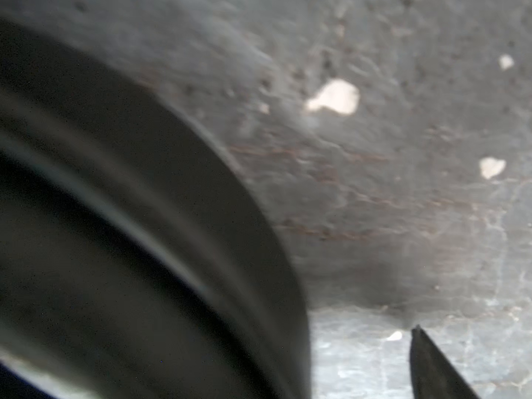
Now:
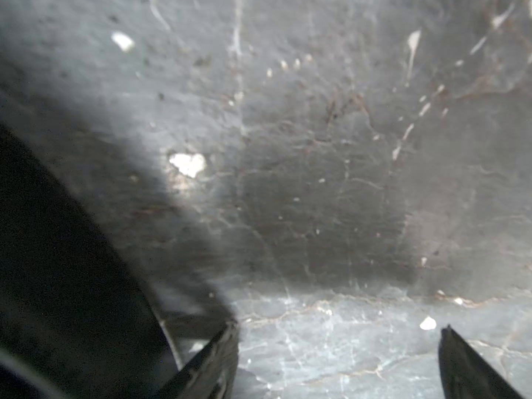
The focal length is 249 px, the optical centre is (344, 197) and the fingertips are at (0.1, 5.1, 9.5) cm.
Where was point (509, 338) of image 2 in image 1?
out of view
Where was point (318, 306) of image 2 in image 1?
[511, 311]
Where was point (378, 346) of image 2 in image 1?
out of view
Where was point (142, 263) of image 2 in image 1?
[404, 249]
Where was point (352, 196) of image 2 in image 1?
out of view
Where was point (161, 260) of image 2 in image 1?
[420, 249]
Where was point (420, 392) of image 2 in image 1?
out of view
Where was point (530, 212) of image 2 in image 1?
out of view
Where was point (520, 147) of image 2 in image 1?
out of view
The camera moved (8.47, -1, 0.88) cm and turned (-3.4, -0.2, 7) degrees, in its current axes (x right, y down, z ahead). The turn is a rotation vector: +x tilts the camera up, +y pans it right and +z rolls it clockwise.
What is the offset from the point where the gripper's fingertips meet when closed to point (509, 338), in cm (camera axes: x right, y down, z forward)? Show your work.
Same point in image 1: out of view, so can't triangulate
Depth by eye ~ 13.1 cm
Right of the camera ~ 8.7 cm
Down from the camera ~ 6.9 cm
Offset = (right, down, depth) - fingertips = (8.7, 6.9, 13.1) - (0.1, 5.1, 9.5) = (8.6, 1.8, 3.6) cm
Between the fingers? no
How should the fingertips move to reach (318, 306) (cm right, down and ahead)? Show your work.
Same point in image 1: (511, 311)
Lens distortion: small
With the camera's turn undone = (511, 311) rotated by (3.4, 0.2, -7) degrees = (520, 273)
Parallax in x = 520 - 318 = 202 px
Pixels from centre = 520 - 344 = 176 px
Depth = (focal length * move right - pixels from centre * move ahead) / parallax = (249 * 8.47 - 176 * 0.88) / 202 = (2109.03 - 154.88) / 202 = 1954.15 / 202 = 9.7 cm
Right of the camera ~ -1.0 cm
Down from the camera ~ 4.0 cm
Offset = (right, down, depth) - fingertips = (-1.0, 4.0, 9.7) - (0.1, 5.1, 9.5) = (-1.1, -1.1, 0.2) cm
Between the fingers? maybe
